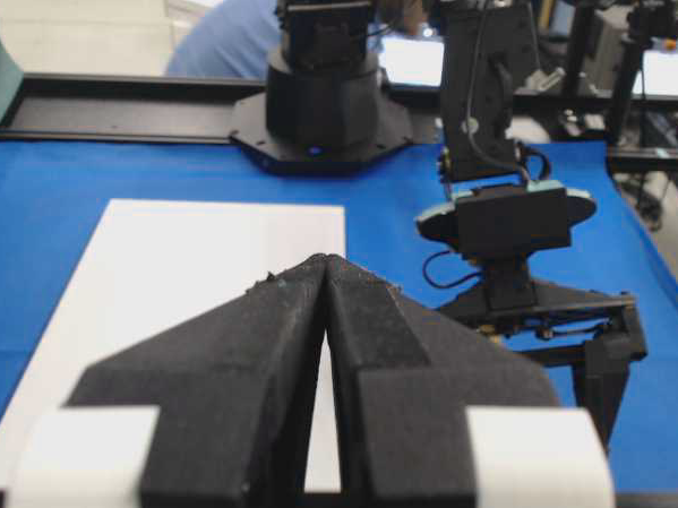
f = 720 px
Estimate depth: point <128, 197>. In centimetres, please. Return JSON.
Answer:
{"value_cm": 67.5}
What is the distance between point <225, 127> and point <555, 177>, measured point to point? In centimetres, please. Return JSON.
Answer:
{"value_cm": 36.2}
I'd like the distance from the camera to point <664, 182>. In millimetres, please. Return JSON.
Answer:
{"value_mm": 763}
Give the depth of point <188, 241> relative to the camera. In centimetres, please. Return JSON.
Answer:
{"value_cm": 61.5}
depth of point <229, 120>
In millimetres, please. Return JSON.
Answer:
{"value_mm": 826}
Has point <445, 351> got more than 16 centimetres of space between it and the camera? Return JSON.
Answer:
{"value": false}
